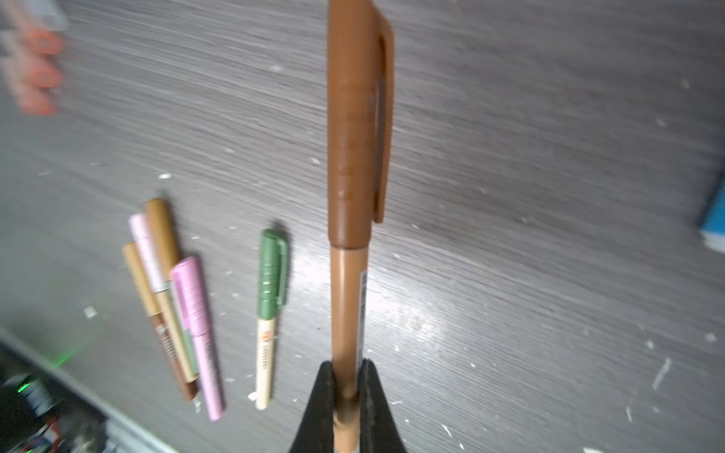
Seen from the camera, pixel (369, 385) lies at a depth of 7.8 cm.
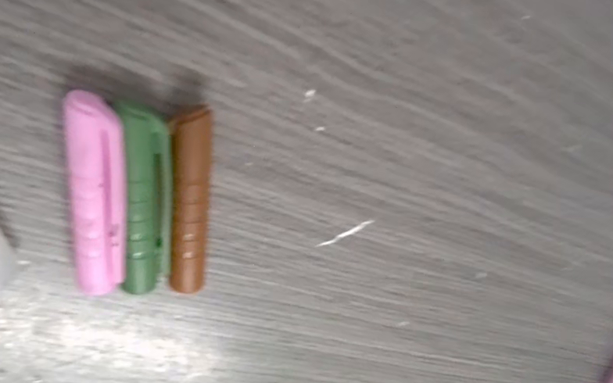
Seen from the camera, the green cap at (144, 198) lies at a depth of 15.1 cm.
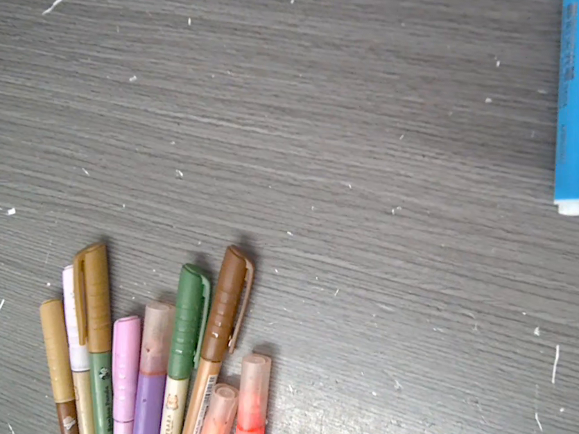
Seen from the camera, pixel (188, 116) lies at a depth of 26.8 cm.
